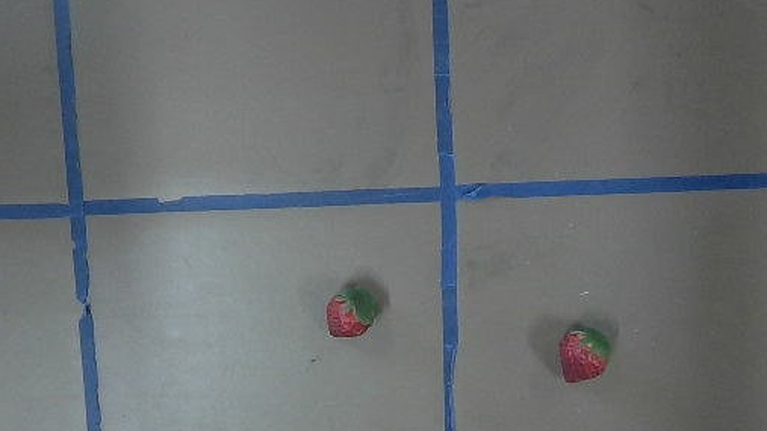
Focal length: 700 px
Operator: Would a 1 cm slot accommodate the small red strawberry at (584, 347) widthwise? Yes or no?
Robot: No.
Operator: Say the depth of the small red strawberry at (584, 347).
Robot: 17.5 in.
